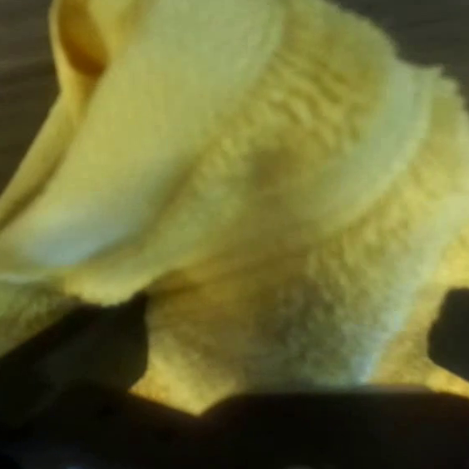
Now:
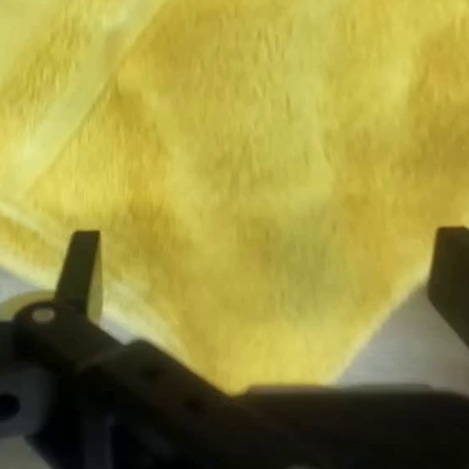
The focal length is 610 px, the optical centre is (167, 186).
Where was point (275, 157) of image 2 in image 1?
[393, 242]
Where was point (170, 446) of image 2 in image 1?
on the gripper
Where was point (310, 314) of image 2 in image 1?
out of view
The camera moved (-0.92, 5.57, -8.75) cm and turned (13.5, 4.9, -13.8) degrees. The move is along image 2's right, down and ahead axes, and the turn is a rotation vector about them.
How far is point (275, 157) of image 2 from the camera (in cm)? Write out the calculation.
In image 1: (393, 242)
Lens distortion: small
Corrected for the turn = (393, 242) rotated by (-13.5, -4.9, 13.8) degrees = (309, 437)
Disparity in y = 437 − 157 = 280 px
Pixels from centre = 437 − 186 = 251 px
Depth = (focal length × move down − pixels from centre × move ahead) ÷ disparity = (610 × 5.57 − 251 × (-8.75)) ÷ 280 = (3397.7 − (-2196.25)) ÷ 280 = 5593.95 ÷ 280 = 20.0 cm
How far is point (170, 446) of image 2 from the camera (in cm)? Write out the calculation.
In image 1: it moves with the camera, so can't triangulate
Depth by eye ≈ 8.0 cm
